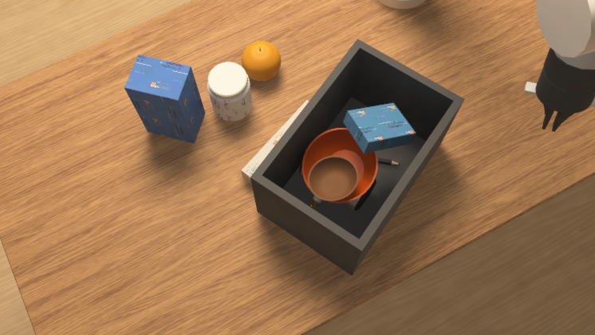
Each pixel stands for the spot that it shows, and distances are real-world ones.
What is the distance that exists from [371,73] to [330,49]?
18.1cm

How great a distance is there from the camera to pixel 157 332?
39.04 inches

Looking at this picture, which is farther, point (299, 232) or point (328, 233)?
point (299, 232)

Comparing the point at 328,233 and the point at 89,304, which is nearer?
the point at 328,233

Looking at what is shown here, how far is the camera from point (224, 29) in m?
1.216

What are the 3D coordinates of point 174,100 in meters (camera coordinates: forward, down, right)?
(0.968, -0.109, -0.198)

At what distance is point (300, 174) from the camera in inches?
41.68

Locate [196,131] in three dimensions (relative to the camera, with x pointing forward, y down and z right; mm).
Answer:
(1112, -67, -188)

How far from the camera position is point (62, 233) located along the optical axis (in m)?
1.055

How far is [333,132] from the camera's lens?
100.3 centimetres

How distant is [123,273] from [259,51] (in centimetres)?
46.8

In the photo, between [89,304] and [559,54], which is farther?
[89,304]

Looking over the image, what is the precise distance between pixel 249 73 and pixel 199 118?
12.8 cm

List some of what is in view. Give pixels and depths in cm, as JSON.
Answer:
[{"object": "jar", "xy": [229, 91], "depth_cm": 105.1}, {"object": "box", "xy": [378, 127], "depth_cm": 95.9}, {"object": "bowl", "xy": [333, 178], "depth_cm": 100.0}]

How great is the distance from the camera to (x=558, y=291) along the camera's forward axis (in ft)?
6.028

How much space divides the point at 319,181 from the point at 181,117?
0.260 metres

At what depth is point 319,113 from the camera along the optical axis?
1013 mm

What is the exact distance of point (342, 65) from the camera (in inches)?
38.88
